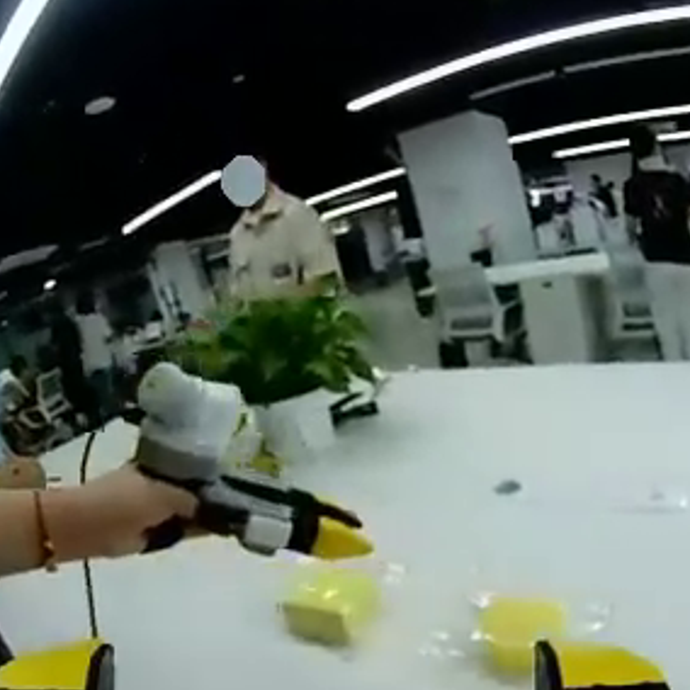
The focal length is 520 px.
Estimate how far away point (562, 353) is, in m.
3.084
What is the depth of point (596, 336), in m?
3.071
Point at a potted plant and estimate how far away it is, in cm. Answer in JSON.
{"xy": [287, 353], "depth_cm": 92.3}
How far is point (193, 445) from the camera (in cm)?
33.9
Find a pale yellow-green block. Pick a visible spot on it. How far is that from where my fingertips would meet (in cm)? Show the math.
Where the fingertips would meet: at (365, 634), depth ≈ 12.8 cm
Pale yellow-green block: at (331, 601), depth ≈ 49.1 cm
Forward = object depth − fingertip depth = 49.1 − 12.8 = 36.3 cm
Right of the fingertips ≈ -0.2 cm
Down from the fingertips ≈ 12.0 cm
Total distance = √(forward² + right² + down²) = √(36.3² + (-0.2)² + 12.0²) = 38.2 cm
